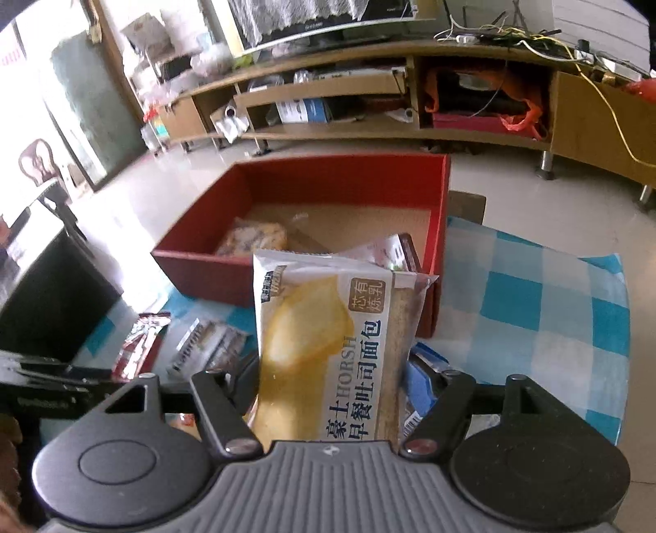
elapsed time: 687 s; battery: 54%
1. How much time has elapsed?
687 seconds
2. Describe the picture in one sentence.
A gripper with dark jaws is at a packaged bread labelled HORSH, in front of a red box and other snack packets on a blue and white checkered cloth, with a wooden TV stand behind.
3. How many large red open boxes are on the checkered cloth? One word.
One
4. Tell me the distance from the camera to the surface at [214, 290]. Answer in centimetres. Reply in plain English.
The z-distance from the camera to the surface at [214, 290] is 29.2cm.
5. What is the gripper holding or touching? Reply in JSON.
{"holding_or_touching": "bread packet"}
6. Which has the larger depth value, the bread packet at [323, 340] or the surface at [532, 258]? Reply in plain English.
For the bread packet at [323, 340] versus the surface at [532, 258], the deeper object is the surface at [532, 258].
